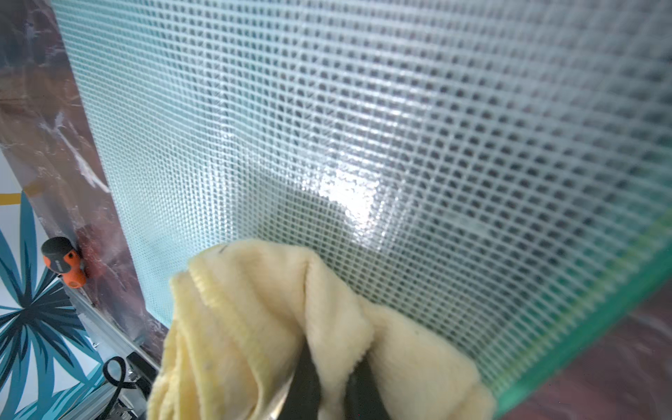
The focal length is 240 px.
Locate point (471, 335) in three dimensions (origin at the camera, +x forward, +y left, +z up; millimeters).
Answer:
(77, -46, -39)

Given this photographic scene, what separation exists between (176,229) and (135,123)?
0.06m

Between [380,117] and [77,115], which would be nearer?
[380,117]

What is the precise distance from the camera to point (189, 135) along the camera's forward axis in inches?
4.09

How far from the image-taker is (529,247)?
0.06 metres

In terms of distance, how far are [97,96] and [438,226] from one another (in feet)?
0.59

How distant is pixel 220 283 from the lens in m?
0.08

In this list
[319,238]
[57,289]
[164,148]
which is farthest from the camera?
[57,289]

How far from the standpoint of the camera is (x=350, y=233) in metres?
0.08

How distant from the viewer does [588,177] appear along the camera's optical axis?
5.0 cm

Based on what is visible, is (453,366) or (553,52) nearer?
(553,52)

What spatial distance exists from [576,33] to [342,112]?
50 mm

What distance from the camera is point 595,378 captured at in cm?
6.5

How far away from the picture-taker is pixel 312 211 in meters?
0.09

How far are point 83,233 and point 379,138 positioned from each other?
325mm

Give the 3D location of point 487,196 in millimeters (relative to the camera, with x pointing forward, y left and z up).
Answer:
(60, -40, 3)

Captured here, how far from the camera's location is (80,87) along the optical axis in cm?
13.3

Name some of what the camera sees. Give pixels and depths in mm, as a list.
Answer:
- crumpled yellow cloth (254, 327): 78 mm
